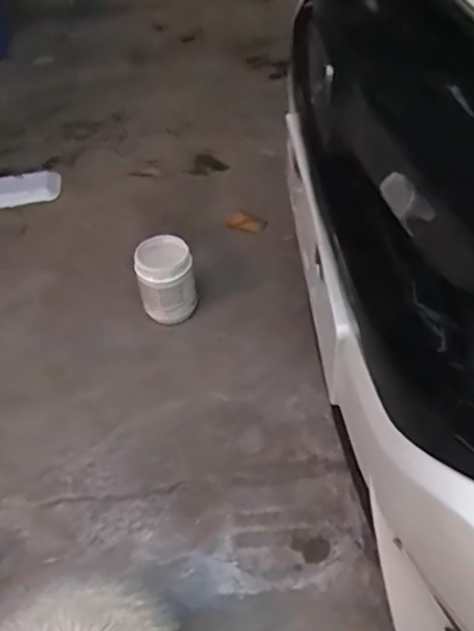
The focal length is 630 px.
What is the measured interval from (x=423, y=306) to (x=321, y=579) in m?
0.483

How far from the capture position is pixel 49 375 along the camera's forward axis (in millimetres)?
1026

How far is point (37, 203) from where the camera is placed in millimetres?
1305

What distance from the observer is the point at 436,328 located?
0.458m

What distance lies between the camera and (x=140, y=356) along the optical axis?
1055mm

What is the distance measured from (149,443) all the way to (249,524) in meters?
0.196

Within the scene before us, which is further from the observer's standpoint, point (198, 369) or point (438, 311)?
point (198, 369)

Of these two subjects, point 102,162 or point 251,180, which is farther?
point 251,180

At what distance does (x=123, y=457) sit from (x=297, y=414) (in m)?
0.274

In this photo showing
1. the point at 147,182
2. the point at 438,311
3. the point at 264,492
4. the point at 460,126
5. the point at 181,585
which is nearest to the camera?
the point at 460,126

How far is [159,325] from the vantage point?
109.4 cm

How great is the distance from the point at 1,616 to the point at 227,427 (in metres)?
0.413

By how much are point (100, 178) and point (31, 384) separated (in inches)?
19.31

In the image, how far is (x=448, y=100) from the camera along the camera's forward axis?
418mm

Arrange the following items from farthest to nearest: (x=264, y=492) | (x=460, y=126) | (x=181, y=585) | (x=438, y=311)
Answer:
(x=264, y=492) → (x=181, y=585) → (x=438, y=311) → (x=460, y=126)

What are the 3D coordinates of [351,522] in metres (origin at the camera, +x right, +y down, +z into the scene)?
(0.156, 0.283, 0.851)

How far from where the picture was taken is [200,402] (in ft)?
3.211

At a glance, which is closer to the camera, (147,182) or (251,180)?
(147,182)

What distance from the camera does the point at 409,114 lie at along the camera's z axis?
44.2 centimetres

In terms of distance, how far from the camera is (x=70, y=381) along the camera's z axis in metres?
1.023

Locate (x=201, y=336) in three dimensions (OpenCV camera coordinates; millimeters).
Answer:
(-61, 36, 1065)

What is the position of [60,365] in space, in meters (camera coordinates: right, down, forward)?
(-0.298, 0.085, 1.040)

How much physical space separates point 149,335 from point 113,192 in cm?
35.0
